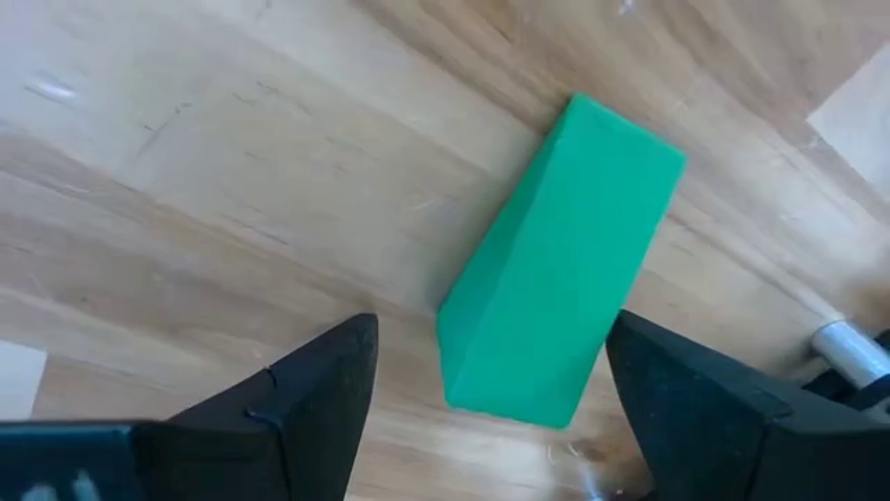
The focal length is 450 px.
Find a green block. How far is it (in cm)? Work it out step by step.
Pixel: (530, 308)
Edges: (484, 411), (618, 115)
Span in pixels = √((618 − 484)² + (411 − 115)²) = 325 px
Real span ≈ 6.6 cm
Distance = focal length × real span ÷ span in pixels = 450 × 6.6 ÷ 325 = 9.1 cm
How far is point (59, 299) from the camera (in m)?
0.098
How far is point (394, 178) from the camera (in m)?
0.094
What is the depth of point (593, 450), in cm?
16.2
